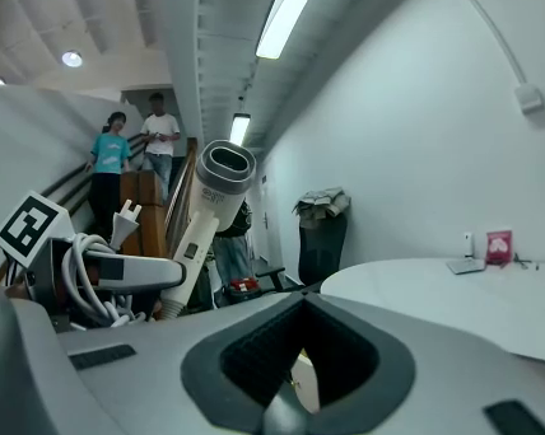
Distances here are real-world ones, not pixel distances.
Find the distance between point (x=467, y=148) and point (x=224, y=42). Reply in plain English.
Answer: About 75.4 inches apart.
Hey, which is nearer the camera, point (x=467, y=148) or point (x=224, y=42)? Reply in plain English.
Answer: That would be point (x=467, y=148).
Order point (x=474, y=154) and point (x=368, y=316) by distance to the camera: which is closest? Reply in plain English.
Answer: Point (x=368, y=316), by the look of it.
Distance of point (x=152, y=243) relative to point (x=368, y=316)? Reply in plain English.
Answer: Straight line: 34.1 inches.
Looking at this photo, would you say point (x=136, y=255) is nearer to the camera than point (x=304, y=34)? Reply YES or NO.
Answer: YES.
